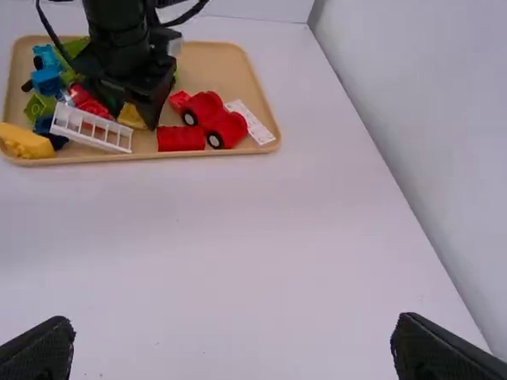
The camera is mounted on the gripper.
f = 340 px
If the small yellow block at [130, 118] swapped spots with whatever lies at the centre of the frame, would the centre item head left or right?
left

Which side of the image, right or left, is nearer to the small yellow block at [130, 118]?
left

